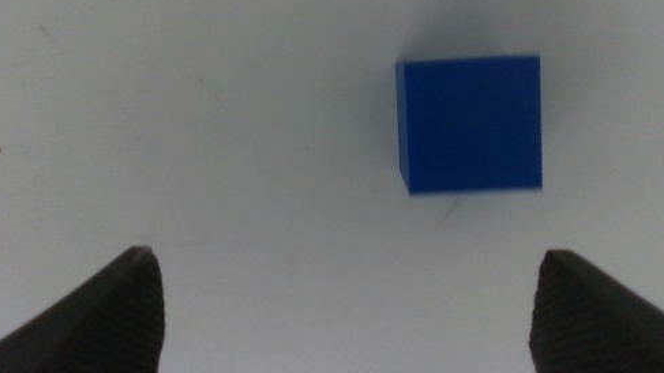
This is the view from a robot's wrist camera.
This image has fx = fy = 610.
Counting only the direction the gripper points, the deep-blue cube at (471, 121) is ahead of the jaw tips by 4.6 in.
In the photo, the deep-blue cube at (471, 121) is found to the right of the gripper.
